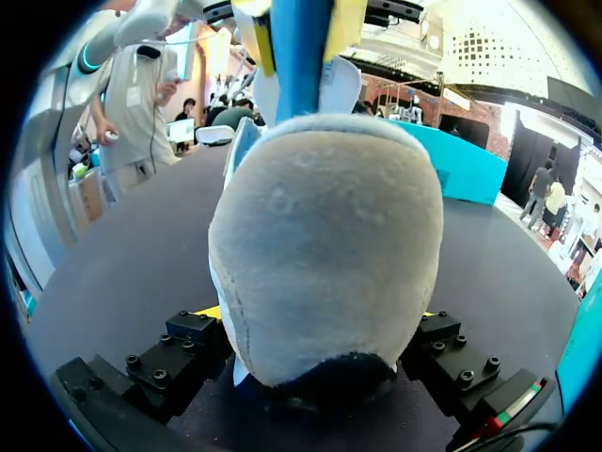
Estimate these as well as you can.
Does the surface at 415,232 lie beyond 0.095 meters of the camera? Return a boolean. false
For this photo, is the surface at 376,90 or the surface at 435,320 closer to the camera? I'd say the surface at 435,320.
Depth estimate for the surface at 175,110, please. I'd say 2.53 meters.
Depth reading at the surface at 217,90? Its depth is about 3.16 meters.
